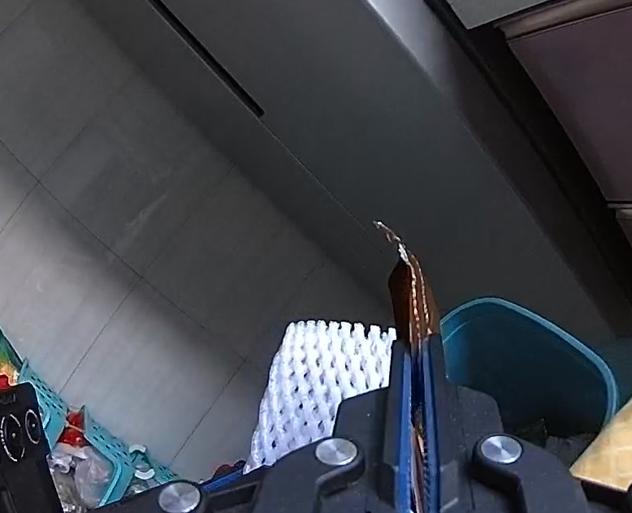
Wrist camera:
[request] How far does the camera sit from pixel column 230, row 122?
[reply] 1.126 metres
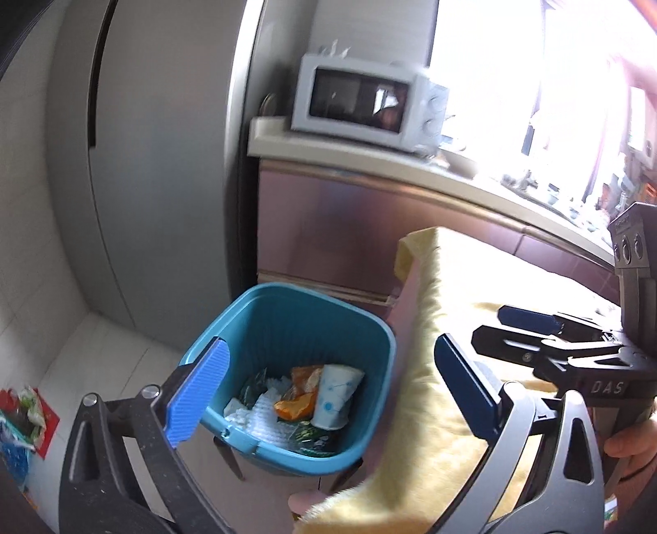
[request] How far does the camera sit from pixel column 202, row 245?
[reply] 0.559 metres
